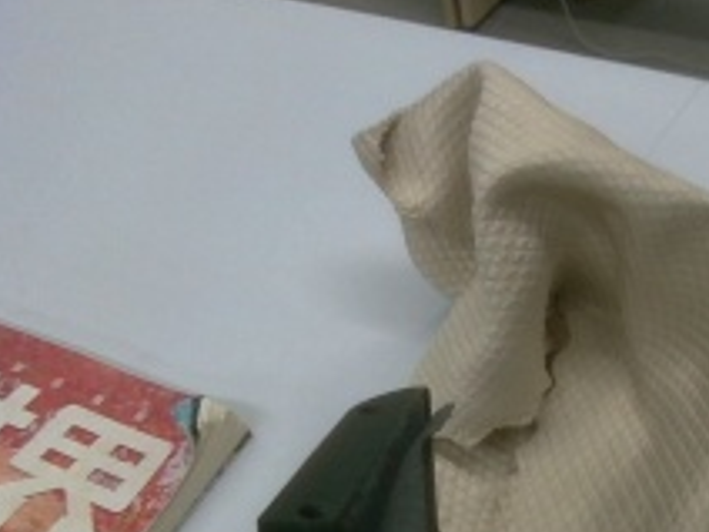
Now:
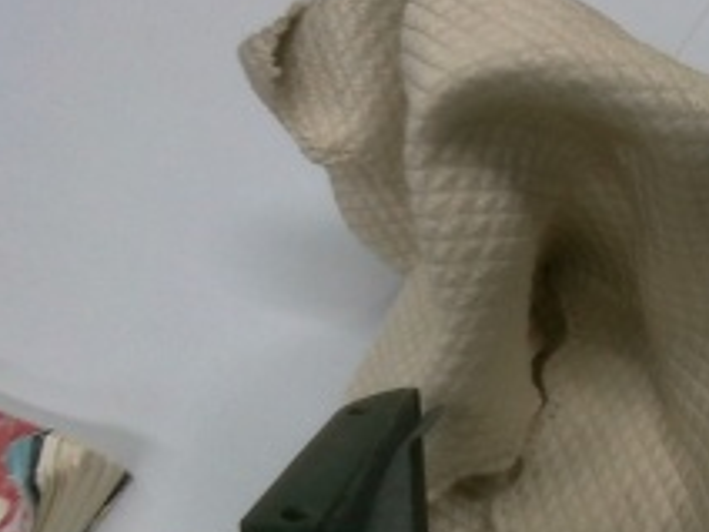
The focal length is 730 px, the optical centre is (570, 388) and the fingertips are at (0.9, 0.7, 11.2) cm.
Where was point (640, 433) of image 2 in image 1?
[619, 406]
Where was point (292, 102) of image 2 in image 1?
[388, 176]
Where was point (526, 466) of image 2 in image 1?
[539, 426]
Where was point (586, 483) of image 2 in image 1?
[581, 436]
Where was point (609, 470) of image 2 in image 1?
[597, 428]
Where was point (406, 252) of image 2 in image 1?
[455, 282]
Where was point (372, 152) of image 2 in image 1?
[439, 211]
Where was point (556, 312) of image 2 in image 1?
[563, 326]
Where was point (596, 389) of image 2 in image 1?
[590, 377]
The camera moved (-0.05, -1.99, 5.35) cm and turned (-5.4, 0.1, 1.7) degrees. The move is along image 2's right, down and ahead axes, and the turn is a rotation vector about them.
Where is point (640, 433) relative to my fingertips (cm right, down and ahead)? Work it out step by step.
In image 1: (619, 406)
Lens distortion: small
Corrected for the turn = (619, 406) rotated by (5.4, -0.1, -1.7) degrees = (617, 336)
Parallax in y = 336 - 433 = -97 px
Pixels from centre = 336 - 388 = -52 px
Depth = (focal length · move down - pixels from centre · move ahead) / parallax = (730 · (-1.99) - (-52) · 5.35) / (-97) = (-1452.7 - (-278.2)) / (-97) = -1174.5 / (-97) = 12.1 cm
Right of the camera = (x - centre x) · depth / focal length = (640 - 570) · 12.1 / 730 = 1.2 cm
Down from the camera = (y - centre y) · depth / focal length = (433 - 388) · 12.1 / 730 = 0.7 cm
From the fingertips = (right, down, depth) - fingertips = (1.2, 0.7, 12.1) - (0.9, 0.7, 11.2) = (0.3, 0.0, 0.9) cm
If I closed now, would that point be between the fingertips? maybe
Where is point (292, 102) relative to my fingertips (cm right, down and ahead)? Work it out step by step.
In image 1: (388, 176)
Lens distortion: small
Corrected for the turn = (388, 176) rotated by (5.4, -0.1, -1.7) degrees = (373, 105)
Parallax in x = 373 - 292 = 81 px
Pixels from centre = 373 - 570 = -197 px
Depth = (focal length · move right - pixels from centre · move ahead) / parallax = (730 · (-0.05) - (-197) · 5.35) / 81 = (-36.5 - (-1053.95)) / 81 = 1017.45 / 81 = 12.6 cm
Right of the camera = (x - centre x) · depth / focal length = (292 - 570) · 12.6 / 730 = -4.8 cm
Down from the camera = (y - centre y) · depth / focal length = (102 - 388) · 12.6 / 730 = -4.9 cm
From the fingertips = (right, down, depth) - fingertips = (-4.8, -4.9, 12.6) - (0.9, 0.7, 11.2) = (-5.7, -5.6, 1.4) cm
If I closed now, would that point be between the fingertips? no
